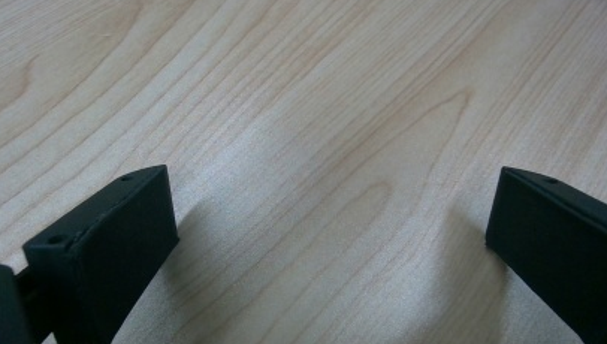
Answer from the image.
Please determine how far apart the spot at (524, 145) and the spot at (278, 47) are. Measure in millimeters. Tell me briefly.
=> Going straight from the spot at (524, 145) to the spot at (278, 47) covers 96mm.
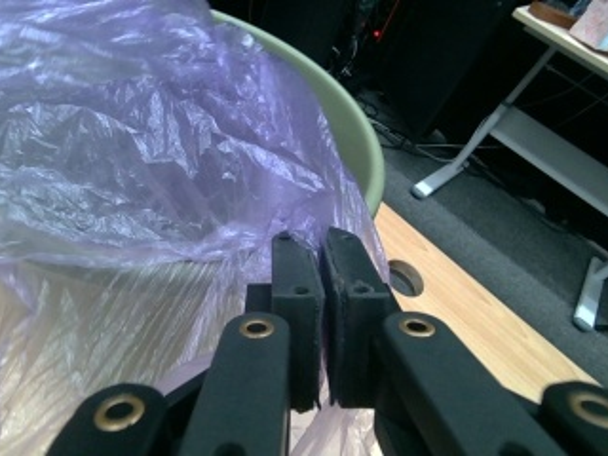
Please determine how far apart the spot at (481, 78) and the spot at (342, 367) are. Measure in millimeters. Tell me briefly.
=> Going straight from the spot at (481, 78) to the spot at (342, 367) covers 1873mm.
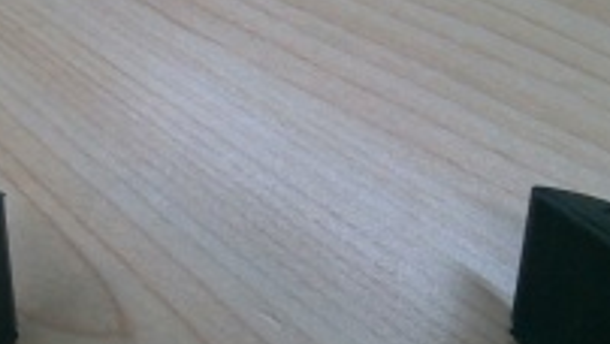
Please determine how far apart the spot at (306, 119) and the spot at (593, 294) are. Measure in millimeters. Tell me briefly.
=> Going straight from the spot at (306, 119) to the spot at (593, 294) covers 59mm.
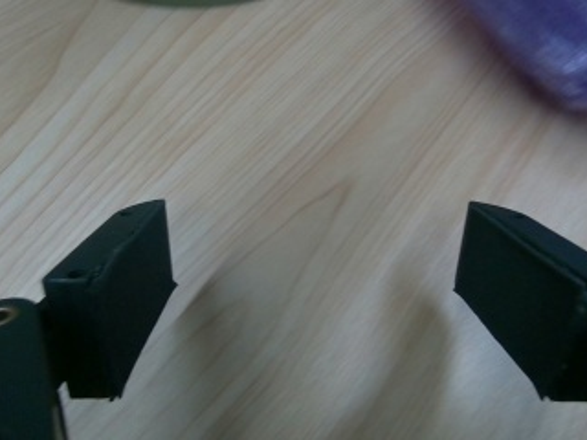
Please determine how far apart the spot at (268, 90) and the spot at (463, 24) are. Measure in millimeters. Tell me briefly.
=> Going straight from the spot at (268, 90) to the spot at (463, 24) covers 87mm.
